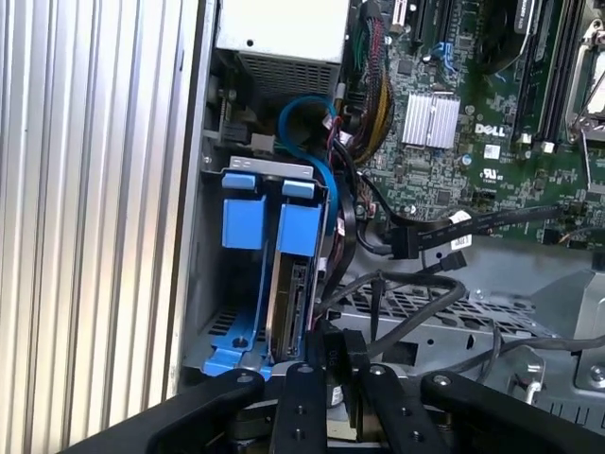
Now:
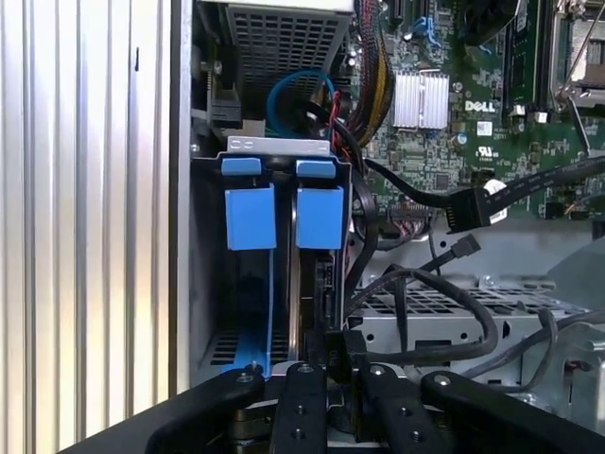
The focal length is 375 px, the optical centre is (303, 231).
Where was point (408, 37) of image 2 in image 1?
[427, 59]
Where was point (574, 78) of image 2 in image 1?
[591, 110]
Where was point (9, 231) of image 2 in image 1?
[66, 200]
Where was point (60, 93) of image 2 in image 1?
[116, 87]
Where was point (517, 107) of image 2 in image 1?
[524, 135]
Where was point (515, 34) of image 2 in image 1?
[534, 63]
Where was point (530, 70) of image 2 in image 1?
[541, 101]
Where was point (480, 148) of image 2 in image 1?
[485, 170]
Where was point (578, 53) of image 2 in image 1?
[595, 86]
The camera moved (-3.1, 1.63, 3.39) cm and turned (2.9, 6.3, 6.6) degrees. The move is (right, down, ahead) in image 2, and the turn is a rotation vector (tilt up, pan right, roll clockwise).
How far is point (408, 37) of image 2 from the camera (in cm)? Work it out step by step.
Match in image 1: (427, 59)
Lens distortion: small
Corrected for the turn = (427, 59) rotated by (-2.9, -6.3, -6.6) degrees = (362, 76)
Parallax in x = 362 - 408 = -46 px
Pixels from centre = 362 - 303 = 59 px
Depth = (focal length · move right - pixels from centre · move ahead) / parallax = (375 · (-3.1) - 59 · 3.39) / (-46) = (-1162.5 - 200.01) / (-46) = -1362.51 / (-46) = 29.6 cm
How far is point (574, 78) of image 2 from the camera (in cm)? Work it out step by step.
Match in image 1: (591, 110)
Lens distortion: small
Corrected for the turn = (591, 110) rotated by (-2.9, -6.3, -6.6) degrees = (514, 111)
Parallax in x = 514 - 574 = -60 px
Pixels from centre = 514 - 303 = 211 px
Depth = (focal length · move right - pixels from centre · move ahead) / parallax = (375 · (-3.1) - 211 · 3.39) / (-60) = (-1162.5 - 715.29) / (-60) = -1877.79 / (-60) = 31.3 cm
